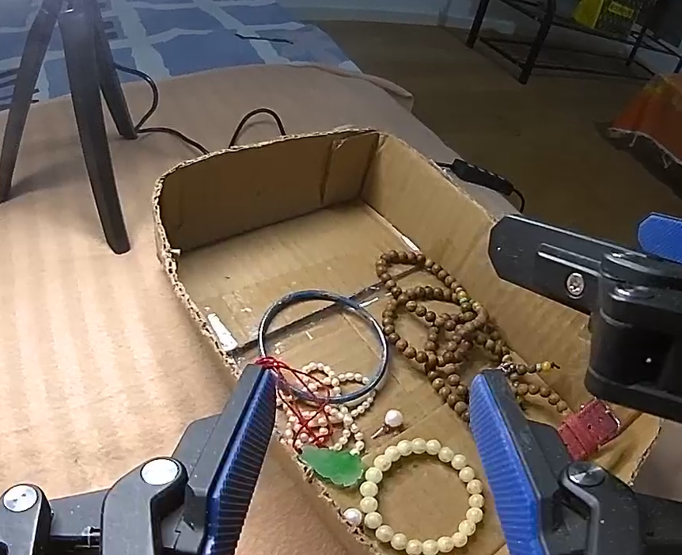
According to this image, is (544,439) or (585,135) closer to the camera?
(544,439)

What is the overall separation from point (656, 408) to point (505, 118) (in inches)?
56.81

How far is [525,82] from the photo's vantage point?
158.1cm

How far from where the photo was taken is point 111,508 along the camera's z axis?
6.8cm

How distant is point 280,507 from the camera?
20.6 centimetres

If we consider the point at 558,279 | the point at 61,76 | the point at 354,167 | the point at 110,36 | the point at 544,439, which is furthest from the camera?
the point at 110,36

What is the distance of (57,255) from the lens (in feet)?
0.921

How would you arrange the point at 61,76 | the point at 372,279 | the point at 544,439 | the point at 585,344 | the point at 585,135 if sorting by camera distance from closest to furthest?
the point at 544,439
the point at 585,344
the point at 372,279
the point at 61,76
the point at 585,135

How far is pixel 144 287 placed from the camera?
0.916 ft

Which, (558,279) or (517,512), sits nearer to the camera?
(517,512)

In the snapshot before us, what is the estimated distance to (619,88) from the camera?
1.897 metres

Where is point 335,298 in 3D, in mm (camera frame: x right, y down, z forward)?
(-3, 12, 285)

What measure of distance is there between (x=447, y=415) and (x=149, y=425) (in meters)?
0.153

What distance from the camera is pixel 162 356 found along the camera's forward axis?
0.249 meters

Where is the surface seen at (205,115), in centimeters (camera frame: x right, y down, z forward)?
(-12.6, -14.7, 41.9)

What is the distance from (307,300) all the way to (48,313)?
6.16 inches

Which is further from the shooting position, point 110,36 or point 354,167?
point 110,36

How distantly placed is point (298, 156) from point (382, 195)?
0.072m

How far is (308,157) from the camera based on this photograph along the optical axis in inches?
12.25

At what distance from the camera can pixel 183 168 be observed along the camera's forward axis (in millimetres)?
255

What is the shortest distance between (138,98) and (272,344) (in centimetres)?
30.8

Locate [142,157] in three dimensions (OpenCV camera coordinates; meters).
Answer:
(-0.162, -0.095, 0.365)

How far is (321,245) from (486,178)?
0.209 metres
